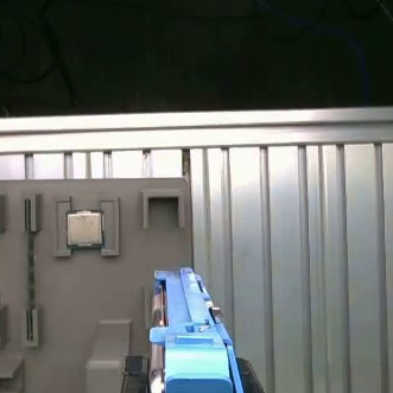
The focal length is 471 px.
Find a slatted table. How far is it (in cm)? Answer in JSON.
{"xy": [370, 259], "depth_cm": 48.5}
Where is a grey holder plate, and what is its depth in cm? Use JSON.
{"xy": [51, 317], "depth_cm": 46.7}
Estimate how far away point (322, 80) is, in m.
1.332
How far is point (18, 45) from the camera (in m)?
1.307
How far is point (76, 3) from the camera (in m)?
1.308
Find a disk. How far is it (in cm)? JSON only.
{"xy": [186, 317], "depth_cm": 16.6}
